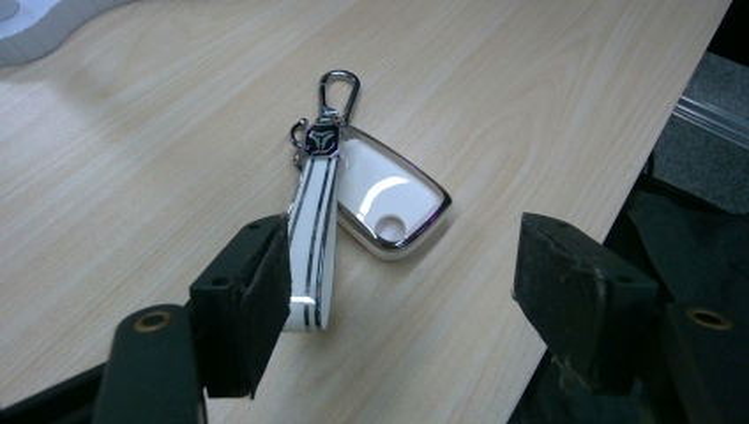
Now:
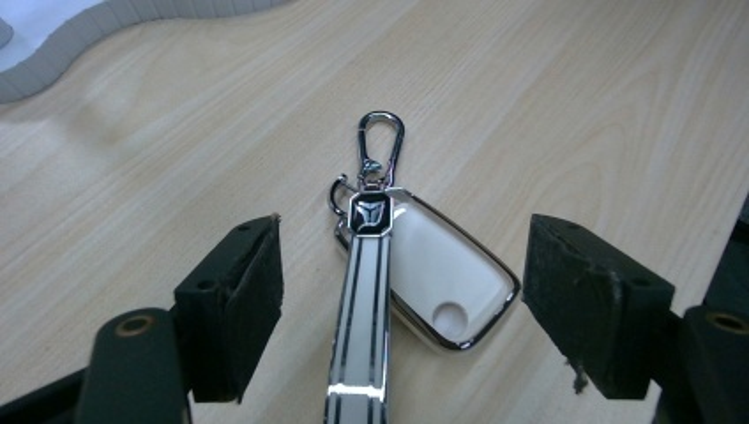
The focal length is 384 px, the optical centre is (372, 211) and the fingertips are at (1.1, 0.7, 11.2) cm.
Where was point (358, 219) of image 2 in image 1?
[311, 144]
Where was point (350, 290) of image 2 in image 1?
[300, 197]
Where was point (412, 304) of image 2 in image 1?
[357, 214]
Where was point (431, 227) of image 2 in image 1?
[379, 157]
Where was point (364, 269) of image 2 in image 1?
[313, 181]
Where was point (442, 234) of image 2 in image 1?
[388, 162]
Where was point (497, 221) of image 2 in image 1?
[439, 158]
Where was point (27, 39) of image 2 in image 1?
[32, 10]
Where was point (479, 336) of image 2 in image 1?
[413, 236]
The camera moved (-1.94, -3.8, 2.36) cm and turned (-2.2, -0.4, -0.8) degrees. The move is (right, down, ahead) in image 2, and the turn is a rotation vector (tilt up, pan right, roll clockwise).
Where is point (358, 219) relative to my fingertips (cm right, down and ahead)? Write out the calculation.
Same point in image 1: (311, 144)
Lens distortion: small
Without the rotation = (311, 144) rotated by (2.2, 0.4, 0.8) degrees = (314, 128)
Disparity in y = 128 − 219 = -91 px
Pixels from centre = 128 − 211 = -83 px
Depth = (focal length × move down − pixels from centre × move ahead) / disparity = (384 × (-3.8) − (-83) × 2.36) / (-91) = (-1459.2 − (-195.88)) / (-91) = -1263.32 / (-91) = 13.9 cm
Right of the camera = (x − centre x) × depth / focal length = (358 − 372) × 13.9 / 384 = -0.5 cm
Down from the camera = (y − centre y) × depth / focal length = (219 − 211) × 13.9 / 384 = 0.3 cm
From the fingertips = (right, down, depth) − fingertips = (-0.5, 0.3, 13.9) − (1.1, 0.7, 11.2) = (-1.6, -0.4, 2.7) cm
Between the fingers? no
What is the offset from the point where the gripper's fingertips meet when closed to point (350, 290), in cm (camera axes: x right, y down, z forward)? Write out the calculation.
Same point in image 1: (300, 197)
Lens distortion: small
Without the rotation = (300, 197) rotated by (2.2, 0.4, 0.8) degrees = (303, 181)
Disparity in y = 181 − 290 = -109 px
Pixels from centre = 181 − 211 = -30 px
Depth = (focal length × move down − pixels from centre × move ahead) / disparity = (384 × (-3.8) − (-30) × 2.36) / (-109) = (-1459.2 − (-70.8)) / (-109) = -1388.4 / (-109) = 12.7 cm
Right of the camera = (x − centre x) × depth / focal length = (350 − 372) × 12.7 / 384 = -0.7 cm
Down from the camera = (y − centre y) × depth / focal length = (290 − 211) × 12.7 / 384 = 2.6 cm
From the fingertips = (right, down, depth) − fingertips = (-0.7, 2.6, 12.7) − (1.1, 0.7, 11.2) = (-1.8, 1.9, 1.5) cm
Between the fingers? no
